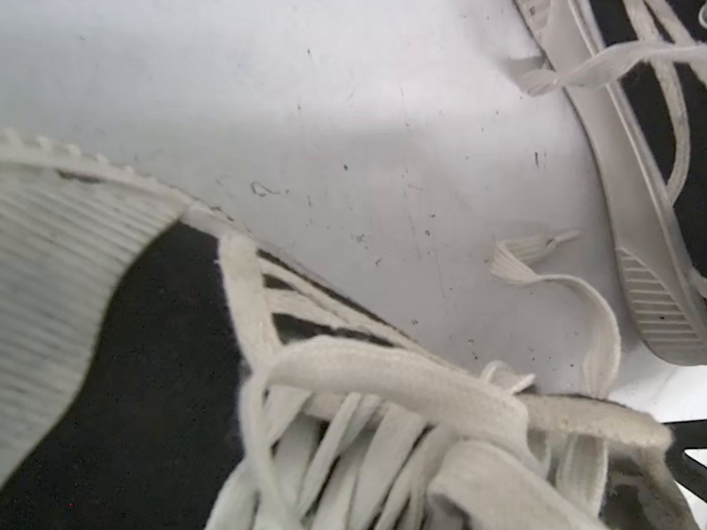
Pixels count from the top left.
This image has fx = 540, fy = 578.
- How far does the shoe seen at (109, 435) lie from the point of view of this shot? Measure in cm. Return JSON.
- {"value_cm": 10.5}
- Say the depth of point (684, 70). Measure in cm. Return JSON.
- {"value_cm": 15.0}
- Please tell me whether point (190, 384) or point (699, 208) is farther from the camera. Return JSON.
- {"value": "point (699, 208)"}
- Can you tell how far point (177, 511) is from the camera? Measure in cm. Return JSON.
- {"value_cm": 10.7}
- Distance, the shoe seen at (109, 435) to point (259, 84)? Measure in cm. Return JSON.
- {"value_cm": 9.1}
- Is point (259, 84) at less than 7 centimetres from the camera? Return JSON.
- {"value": false}
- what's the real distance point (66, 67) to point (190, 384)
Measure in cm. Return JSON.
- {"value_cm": 7.8}
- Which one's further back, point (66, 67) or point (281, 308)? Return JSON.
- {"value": "point (66, 67)"}
